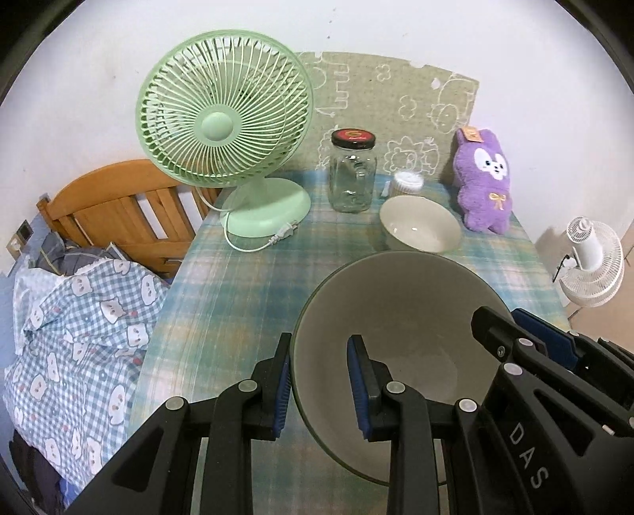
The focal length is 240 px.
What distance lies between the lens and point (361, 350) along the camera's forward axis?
10.3 cm

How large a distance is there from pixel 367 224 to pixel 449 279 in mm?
295

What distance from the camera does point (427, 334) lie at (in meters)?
0.145

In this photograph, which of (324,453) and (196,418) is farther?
(324,453)

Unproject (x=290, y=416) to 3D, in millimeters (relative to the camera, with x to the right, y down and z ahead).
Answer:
(-32, 151, 230)

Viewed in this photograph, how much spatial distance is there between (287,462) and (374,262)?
221 mm

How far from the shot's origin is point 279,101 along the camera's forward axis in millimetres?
208

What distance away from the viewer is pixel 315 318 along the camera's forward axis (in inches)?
4.61

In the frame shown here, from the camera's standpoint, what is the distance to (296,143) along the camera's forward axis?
279 mm

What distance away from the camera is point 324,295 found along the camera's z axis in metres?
0.122

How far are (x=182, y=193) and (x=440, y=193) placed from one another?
25.06 inches

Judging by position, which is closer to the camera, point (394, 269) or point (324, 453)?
point (394, 269)

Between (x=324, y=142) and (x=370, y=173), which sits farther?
(x=324, y=142)

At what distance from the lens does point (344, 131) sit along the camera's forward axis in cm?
35.0

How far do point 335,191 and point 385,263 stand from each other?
0.991 ft

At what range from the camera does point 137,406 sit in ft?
0.715

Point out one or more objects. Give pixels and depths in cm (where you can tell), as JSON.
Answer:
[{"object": "large grey bowl", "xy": [400, 337], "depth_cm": 14.6}, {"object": "bed", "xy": [79, 309]}, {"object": "plaid-covered table", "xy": [237, 300], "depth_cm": 32.1}, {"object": "smaller cream bowl", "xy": [419, 229], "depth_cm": 35.5}]

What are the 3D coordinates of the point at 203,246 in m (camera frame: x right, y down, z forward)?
(-0.202, -0.053, 0.388)
